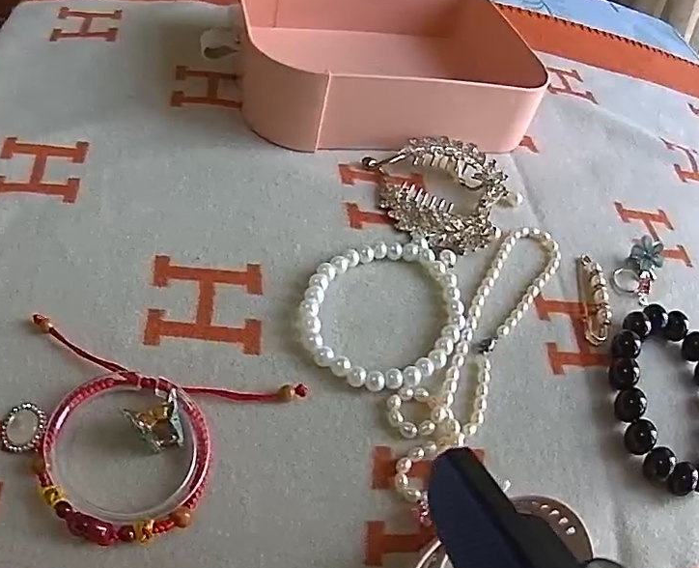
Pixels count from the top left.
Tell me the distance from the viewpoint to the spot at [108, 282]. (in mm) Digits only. 223
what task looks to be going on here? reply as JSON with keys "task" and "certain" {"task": "picking up or sorting jewelry, possibly into the pink container", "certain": false}
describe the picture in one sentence Bracelets, pearl strands, a sparkly hair piece and other small jewelry are spread on a grey cloth with orange H letters, with a pink container behind them and a dark gripper tip reaching in from the bottom.
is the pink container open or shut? open, no lid on
